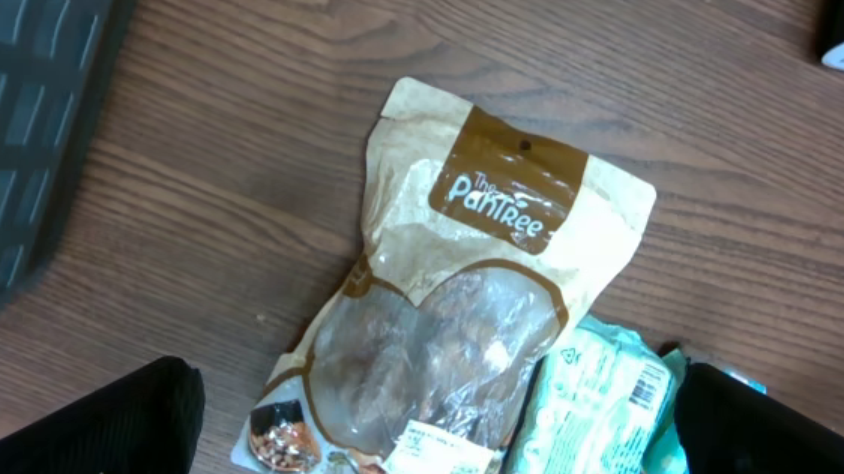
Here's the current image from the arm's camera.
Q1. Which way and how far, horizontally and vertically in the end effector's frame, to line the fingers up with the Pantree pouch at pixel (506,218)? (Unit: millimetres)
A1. Right by 39 millimetres; down by 40 millimetres.

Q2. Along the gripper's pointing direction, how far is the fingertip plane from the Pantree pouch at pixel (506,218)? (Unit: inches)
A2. About 6.1 inches.

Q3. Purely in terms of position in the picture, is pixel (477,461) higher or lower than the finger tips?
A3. Lower.

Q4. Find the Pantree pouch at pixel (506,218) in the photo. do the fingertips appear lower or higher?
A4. Lower.

